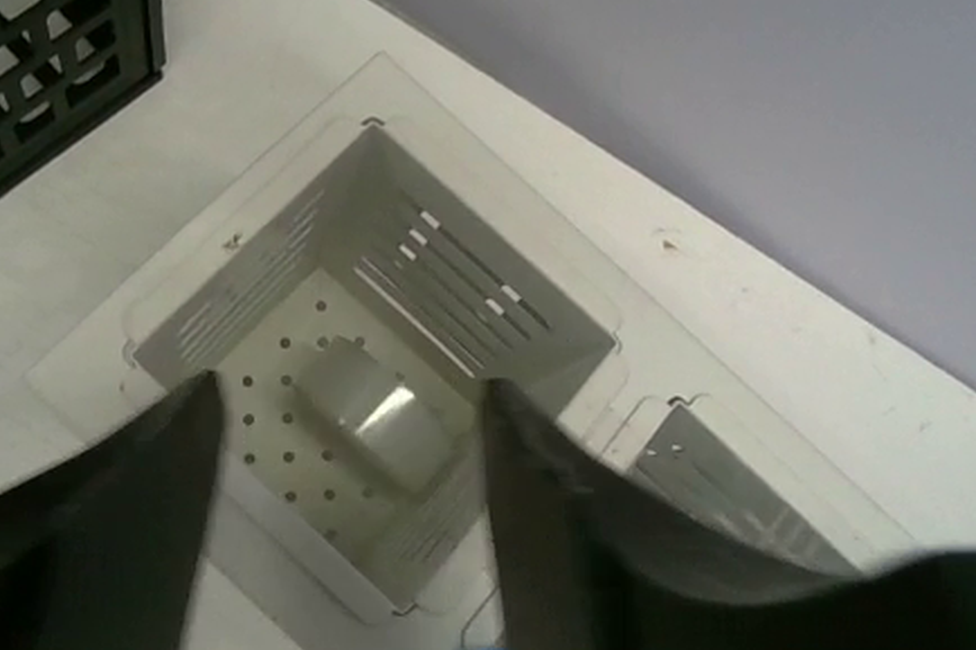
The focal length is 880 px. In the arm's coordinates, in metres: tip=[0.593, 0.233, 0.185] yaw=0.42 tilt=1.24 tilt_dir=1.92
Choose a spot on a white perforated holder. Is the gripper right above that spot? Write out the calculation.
White perforated holder: pixel (387, 311)
Going straight down, the gripper lands at: (272, 502)
Gap right in the image ~ 0.031 m
Gap up in the image ~ 0.057 m
Image right, in the arm's axes = (cos(yaw), sin(yaw)) = (cos(0.42), sin(0.42)) = (0.913, 0.408)
Image up, in the arm's axes = (-sin(yaw), cos(yaw)) = (-0.408, 0.913)
Move = gap right * image right + gap up * image up = 0.031 * (0.913, 0.408) + 0.057 * (-0.408, 0.913) = (0.005, 0.065) m
Target = tip + move = (0.593, 0.233) + (0.005, 0.065) = (0.598, 0.298) m
Length of the move = sqrt(0.005**2 + 0.065**2) = 0.065 m
Lined up (within 0.02 m)? 0.065 >= 0.02, so no
